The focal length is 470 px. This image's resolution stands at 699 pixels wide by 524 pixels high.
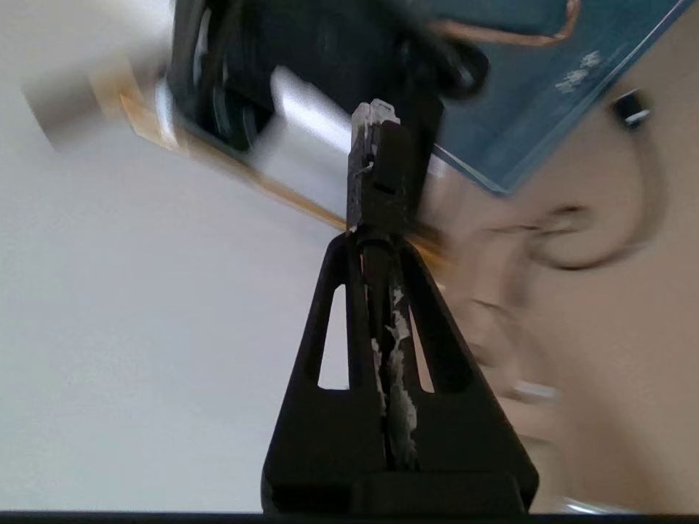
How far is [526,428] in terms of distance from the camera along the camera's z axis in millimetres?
435

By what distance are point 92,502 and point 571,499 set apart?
15.54 inches

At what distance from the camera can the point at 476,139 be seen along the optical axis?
1.822ft

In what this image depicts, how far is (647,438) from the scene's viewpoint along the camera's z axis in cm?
34.8

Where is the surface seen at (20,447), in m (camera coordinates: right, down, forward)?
(-0.275, 0.156, 0.379)

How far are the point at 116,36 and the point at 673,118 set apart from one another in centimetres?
71.4

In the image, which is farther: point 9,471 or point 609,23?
point 609,23

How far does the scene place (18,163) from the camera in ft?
1.654

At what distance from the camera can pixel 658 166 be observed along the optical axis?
17.40 inches

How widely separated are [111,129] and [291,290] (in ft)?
1.023

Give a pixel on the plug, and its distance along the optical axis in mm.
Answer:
[631,110], 460 mm

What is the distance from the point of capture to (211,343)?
1.718ft

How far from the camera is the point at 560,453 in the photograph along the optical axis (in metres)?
0.398

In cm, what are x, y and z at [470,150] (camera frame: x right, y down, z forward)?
(14.1, -13.1, 56.3)

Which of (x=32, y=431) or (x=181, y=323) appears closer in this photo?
(x=32, y=431)

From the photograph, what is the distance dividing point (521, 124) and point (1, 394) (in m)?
0.584

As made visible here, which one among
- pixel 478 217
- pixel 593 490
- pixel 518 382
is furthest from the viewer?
pixel 478 217

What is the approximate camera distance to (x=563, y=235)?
0.498 meters
